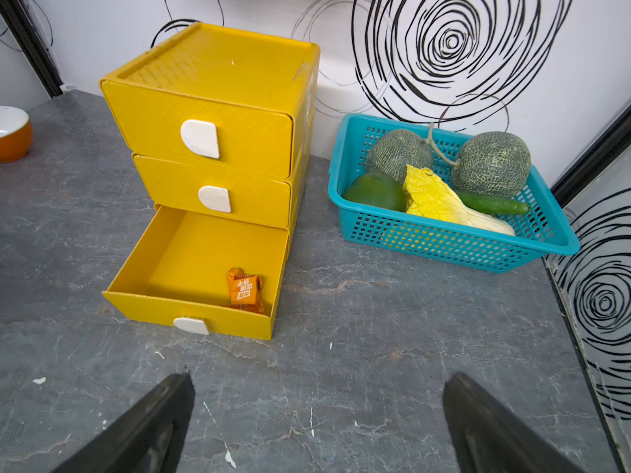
How far is the yellow cabinet near column 209, row 69 from me, looking through this camera? Answer: By my estimate, the yellow cabinet near column 209, row 69 is 29 cm from the camera.
Find the distance between the spot at pixel column 103, row 37 and the camera. Answer: The distance between the lens and the spot at pixel column 103, row 37 is 60 cm.
In this image, which is closer: the spot at pixel column 17, row 329 or the spot at pixel column 606, row 333? Answer: Of the spot at pixel column 17, row 329 and the spot at pixel column 606, row 333, the camera is closer to the spot at pixel column 17, row 329.
Work out which of the spot at pixel column 24, row 194 and the spot at pixel column 17, row 69 is closer to the camera. Answer: The spot at pixel column 24, row 194 and the spot at pixel column 17, row 69 differ in depth, and the closer of them is the spot at pixel column 24, row 194.
Looking at this photo, what's the depth of the spot at pixel column 426, row 358? Answer: The camera depth at the spot at pixel column 426, row 358 is 34 cm.
